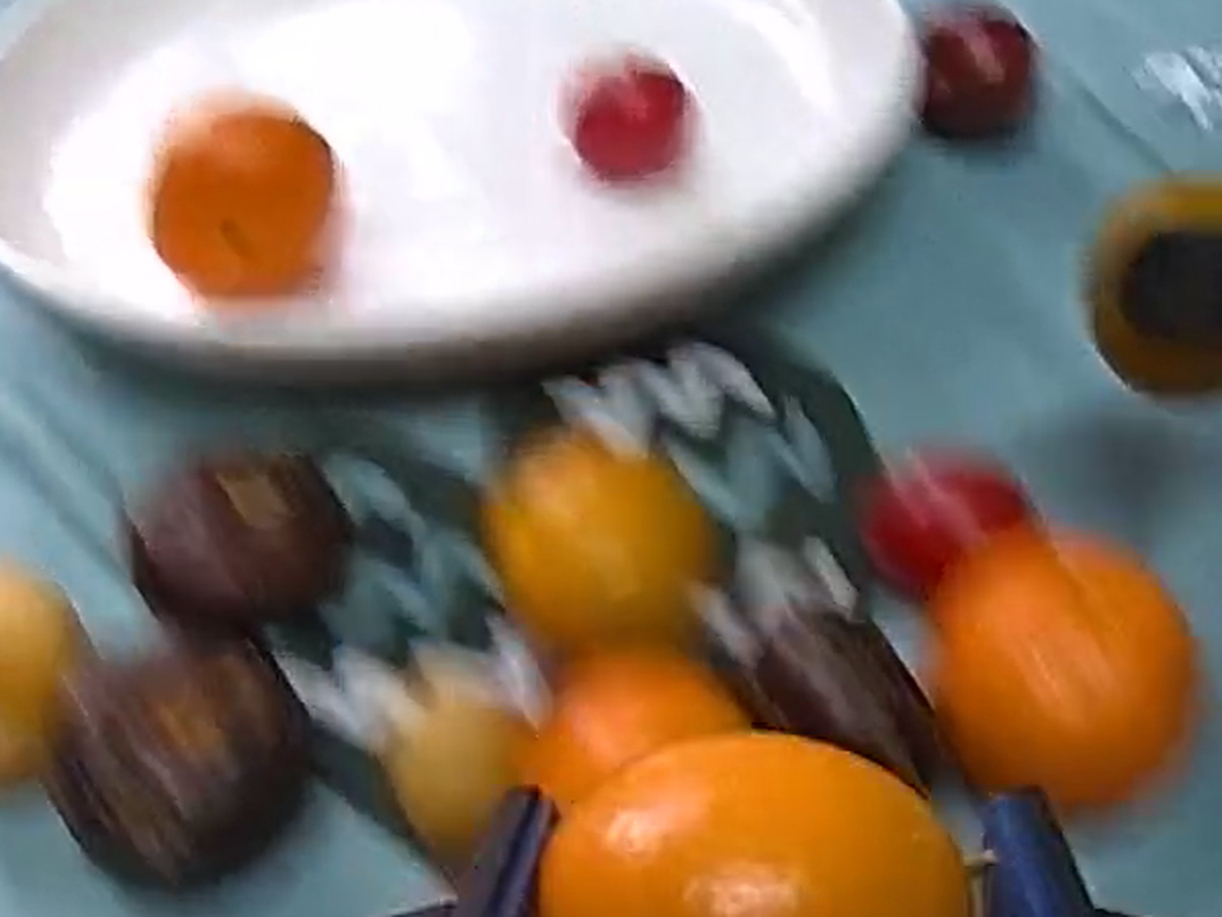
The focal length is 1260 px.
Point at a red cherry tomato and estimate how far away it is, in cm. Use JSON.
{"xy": [944, 502], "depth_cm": 22.2}
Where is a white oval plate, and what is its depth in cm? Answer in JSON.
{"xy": [420, 3], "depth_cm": 36.2}
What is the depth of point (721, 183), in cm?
30.4
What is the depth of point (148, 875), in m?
0.168
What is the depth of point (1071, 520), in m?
0.248
